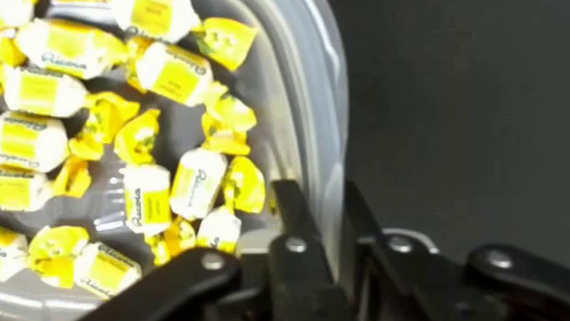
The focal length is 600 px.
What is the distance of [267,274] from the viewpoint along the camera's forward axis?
0.13 metres

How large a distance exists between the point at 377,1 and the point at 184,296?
117mm

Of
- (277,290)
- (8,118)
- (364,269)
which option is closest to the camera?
(277,290)

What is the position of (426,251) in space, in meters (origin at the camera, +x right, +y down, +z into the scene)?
(0.029, 0.019, 0.131)

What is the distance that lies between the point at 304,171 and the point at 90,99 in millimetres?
68

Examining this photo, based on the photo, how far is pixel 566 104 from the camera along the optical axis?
0.20 metres

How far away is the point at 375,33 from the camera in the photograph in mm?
189

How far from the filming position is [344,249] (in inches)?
6.01

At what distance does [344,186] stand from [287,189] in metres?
0.01

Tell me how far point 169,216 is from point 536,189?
0.12 metres

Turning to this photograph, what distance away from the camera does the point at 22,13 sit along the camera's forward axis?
161 millimetres

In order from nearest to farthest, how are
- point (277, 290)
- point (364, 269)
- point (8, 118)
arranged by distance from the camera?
point (277, 290)
point (364, 269)
point (8, 118)

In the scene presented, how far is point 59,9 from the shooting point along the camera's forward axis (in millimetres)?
167

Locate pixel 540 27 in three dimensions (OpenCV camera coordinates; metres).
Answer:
(0.076, -0.040, 0.192)

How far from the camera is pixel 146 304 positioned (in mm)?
104

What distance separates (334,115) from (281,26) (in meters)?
0.03

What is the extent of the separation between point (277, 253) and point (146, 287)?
30 millimetres

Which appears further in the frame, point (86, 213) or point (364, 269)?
point (86, 213)

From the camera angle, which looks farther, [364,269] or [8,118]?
[8,118]

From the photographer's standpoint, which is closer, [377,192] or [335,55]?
[335,55]

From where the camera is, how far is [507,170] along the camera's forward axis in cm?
20.5

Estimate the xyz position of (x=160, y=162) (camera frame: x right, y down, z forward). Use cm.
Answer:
(-4.1, 0.1, 19.1)

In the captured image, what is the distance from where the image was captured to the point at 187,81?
172mm
